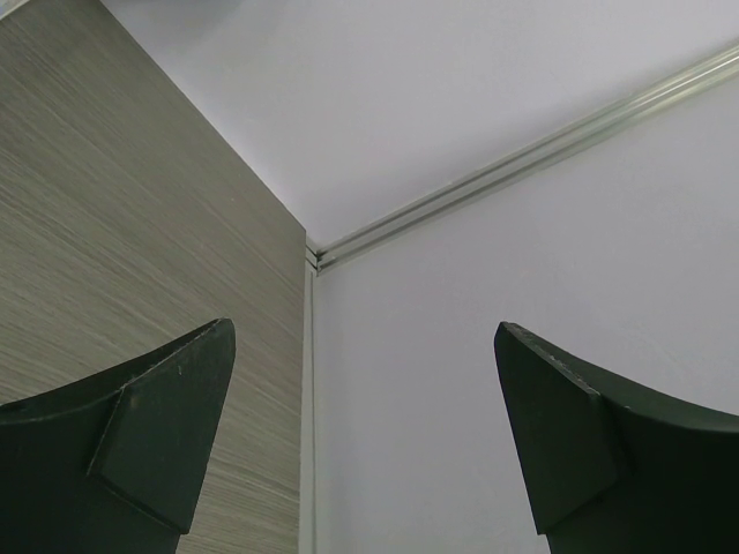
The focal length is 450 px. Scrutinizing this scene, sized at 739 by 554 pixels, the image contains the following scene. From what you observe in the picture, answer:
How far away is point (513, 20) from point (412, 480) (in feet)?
1.82

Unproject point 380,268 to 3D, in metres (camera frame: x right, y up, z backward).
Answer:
(0.014, 0.013, -0.715)

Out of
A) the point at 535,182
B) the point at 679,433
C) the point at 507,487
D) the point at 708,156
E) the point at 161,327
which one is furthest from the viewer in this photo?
the point at 535,182

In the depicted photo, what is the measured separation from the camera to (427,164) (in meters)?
0.68

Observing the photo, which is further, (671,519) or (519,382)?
(519,382)

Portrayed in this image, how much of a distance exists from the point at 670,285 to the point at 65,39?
0.64m

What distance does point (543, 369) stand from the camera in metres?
0.11

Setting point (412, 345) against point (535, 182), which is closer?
point (412, 345)

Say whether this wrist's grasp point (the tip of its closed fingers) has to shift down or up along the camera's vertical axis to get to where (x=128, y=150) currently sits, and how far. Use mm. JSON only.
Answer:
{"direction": "up", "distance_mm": 135}

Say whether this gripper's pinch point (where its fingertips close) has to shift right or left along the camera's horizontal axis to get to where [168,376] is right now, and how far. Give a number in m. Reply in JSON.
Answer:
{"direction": "left", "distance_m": 0.043}

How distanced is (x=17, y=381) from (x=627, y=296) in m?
0.54

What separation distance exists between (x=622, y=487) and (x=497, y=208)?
62.4cm

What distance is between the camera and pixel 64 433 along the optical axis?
0.07 meters

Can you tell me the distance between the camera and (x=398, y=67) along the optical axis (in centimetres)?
57.3

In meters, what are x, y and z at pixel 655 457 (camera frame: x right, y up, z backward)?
(0.042, -0.026, -0.065)

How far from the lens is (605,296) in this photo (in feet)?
1.66

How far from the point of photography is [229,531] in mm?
340

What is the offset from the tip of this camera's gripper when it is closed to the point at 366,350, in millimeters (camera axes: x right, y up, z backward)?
(-4, -85, -482)

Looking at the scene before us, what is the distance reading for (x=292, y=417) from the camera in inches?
18.75

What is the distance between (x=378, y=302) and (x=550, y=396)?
571 millimetres

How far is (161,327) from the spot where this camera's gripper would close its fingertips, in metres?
0.28

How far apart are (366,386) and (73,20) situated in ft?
1.66

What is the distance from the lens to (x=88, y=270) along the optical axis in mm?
325

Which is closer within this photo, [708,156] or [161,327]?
[161,327]

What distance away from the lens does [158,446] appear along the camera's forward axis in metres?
0.10

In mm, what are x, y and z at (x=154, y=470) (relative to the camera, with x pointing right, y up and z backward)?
(-46, -41, -96)

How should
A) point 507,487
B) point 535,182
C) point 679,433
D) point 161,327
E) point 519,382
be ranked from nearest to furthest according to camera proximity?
point 679,433
point 519,382
point 161,327
point 507,487
point 535,182
